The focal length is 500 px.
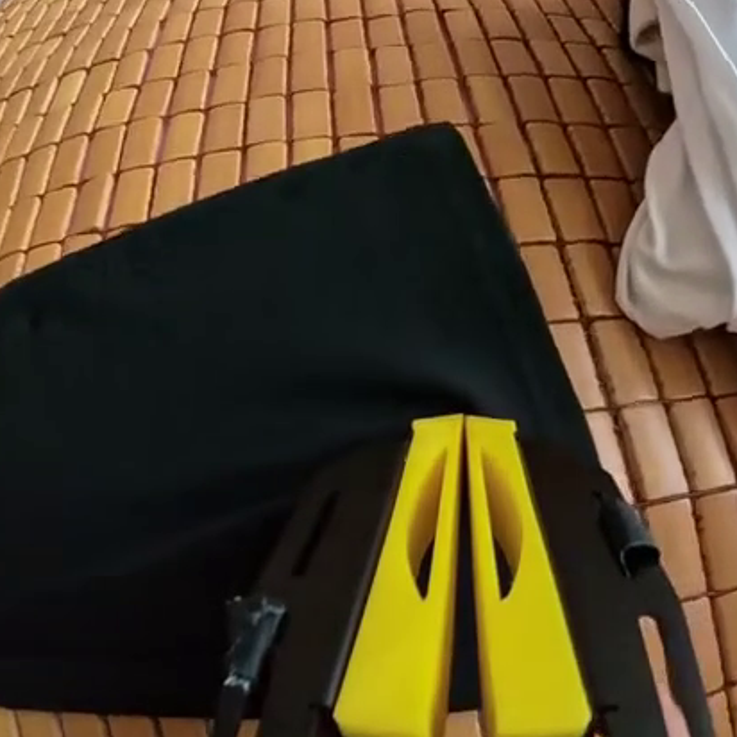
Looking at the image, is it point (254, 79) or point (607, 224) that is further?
point (254, 79)

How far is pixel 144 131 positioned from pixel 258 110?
66mm

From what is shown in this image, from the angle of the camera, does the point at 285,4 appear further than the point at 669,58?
Yes

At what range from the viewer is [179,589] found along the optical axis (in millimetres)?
161

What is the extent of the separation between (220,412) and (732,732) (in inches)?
9.01

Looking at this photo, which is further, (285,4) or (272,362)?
(285,4)

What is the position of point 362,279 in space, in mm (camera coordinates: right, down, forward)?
(-3, -35, 200)

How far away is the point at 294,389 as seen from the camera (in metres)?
0.185

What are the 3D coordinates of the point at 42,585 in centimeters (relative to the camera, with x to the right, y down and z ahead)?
(-13.1, 7.8, 16.5)

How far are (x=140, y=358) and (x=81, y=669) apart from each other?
0.398ft

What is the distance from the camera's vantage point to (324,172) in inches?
8.87

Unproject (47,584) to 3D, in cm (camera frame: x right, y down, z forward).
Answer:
(-12.8, 7.7, 16.5)

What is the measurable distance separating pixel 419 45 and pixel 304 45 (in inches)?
2.68

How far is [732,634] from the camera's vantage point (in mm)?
134

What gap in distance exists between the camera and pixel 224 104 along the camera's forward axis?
0.853 ft

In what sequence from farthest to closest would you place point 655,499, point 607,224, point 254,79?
point 254,79, point 607,224, point 655,499

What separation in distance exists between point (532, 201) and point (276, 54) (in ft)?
0.599

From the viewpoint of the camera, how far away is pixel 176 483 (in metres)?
0.175

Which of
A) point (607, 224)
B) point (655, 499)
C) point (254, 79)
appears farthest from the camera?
point (254, 79)

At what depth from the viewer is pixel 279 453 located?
0.176 meters

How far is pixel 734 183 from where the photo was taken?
15.3 centimetres

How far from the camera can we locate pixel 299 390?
0.184 metres

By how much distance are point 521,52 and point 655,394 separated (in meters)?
0.215
